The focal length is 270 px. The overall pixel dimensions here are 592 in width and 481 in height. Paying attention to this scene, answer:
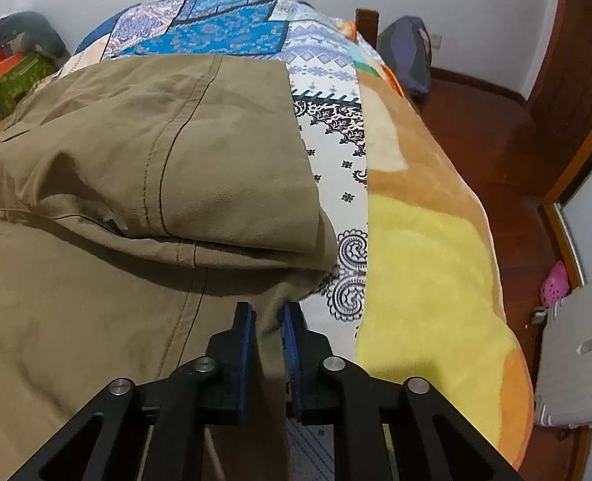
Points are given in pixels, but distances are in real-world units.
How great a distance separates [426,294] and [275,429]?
4.28 inches

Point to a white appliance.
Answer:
(584,338)

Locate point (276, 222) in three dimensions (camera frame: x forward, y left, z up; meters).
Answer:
(0.133, 0.010, 0.009)

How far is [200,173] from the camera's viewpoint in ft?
0.431

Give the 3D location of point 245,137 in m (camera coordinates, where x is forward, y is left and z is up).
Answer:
(0.156, 0.030, 0.063)

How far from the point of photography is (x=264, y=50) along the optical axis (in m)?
0.300

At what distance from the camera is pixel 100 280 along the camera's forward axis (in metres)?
0.128

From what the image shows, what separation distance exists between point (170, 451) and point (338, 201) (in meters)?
0.157

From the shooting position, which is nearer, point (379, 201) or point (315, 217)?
point (315, 217)

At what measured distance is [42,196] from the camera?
0.413 feet

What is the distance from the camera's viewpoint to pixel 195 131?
0.144 meters

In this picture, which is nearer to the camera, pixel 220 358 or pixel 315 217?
pixel 220 358

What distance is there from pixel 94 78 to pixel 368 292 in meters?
0.314

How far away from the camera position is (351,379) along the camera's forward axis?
0.232 ft

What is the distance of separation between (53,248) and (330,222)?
0.180 m

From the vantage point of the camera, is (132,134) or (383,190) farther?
(383,190)

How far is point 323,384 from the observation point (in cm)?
7.4

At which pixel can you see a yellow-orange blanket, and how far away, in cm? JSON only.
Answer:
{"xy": [429, 262], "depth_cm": 16.0}

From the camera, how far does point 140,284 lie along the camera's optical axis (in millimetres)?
132
